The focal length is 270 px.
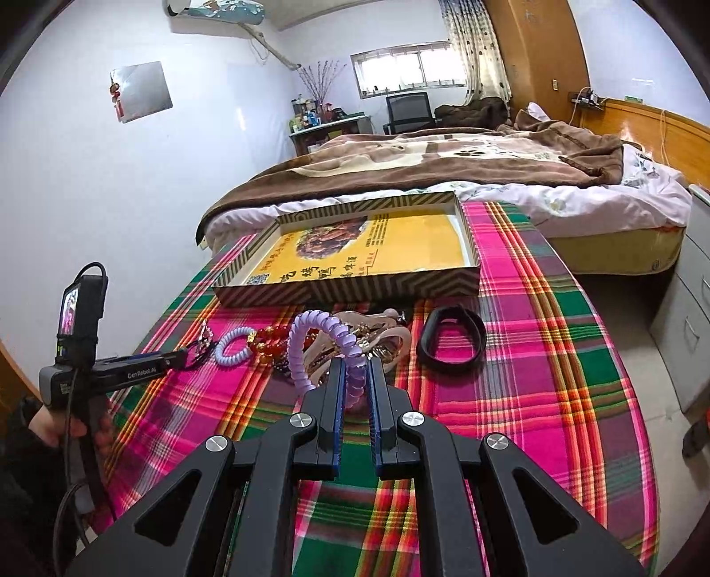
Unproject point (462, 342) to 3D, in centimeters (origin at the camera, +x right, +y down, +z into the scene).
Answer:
(9.2, 3.7, 21.5)

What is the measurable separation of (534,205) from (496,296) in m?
0.49

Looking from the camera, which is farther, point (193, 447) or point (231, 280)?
point (231, 280)

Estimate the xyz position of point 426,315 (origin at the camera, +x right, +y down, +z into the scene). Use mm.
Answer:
(69, 16, 250)

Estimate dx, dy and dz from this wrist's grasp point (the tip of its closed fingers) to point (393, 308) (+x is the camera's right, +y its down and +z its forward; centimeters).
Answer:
(3.9, -2.7, 14.0)

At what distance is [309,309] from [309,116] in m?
2.79

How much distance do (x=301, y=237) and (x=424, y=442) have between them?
17.16 inches

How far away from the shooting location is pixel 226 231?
0.86 metres

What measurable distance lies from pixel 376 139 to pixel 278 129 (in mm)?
1076

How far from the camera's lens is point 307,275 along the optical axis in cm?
35.1

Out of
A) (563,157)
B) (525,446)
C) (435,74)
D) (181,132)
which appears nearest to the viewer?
(525,446)

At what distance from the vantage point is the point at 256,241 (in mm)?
430

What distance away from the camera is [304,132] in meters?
2.32

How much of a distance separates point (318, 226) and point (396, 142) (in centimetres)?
120.3

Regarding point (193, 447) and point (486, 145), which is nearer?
point (193, 447)

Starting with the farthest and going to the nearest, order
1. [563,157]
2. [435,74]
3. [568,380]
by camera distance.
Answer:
1. [435,74]
2. [563,157]
3. [568,380]

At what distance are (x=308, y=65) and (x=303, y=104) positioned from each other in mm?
510

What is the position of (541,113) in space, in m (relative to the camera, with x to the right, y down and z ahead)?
(1.342, -1.315, 1.257)

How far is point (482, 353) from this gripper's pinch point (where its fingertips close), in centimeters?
11.3

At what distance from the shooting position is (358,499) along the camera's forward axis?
13.6cm

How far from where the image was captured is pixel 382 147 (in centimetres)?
126.9

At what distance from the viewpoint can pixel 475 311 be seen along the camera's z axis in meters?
0.24

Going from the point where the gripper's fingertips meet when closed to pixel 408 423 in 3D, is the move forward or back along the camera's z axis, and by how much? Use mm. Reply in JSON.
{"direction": "back", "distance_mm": 58}

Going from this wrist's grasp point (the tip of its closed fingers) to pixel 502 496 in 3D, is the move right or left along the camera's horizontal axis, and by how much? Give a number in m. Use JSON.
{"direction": "right", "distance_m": 0.032}

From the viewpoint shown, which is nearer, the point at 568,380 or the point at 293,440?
the point at 293,440

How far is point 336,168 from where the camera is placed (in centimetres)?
101.4

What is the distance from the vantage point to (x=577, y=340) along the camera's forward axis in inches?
6.93
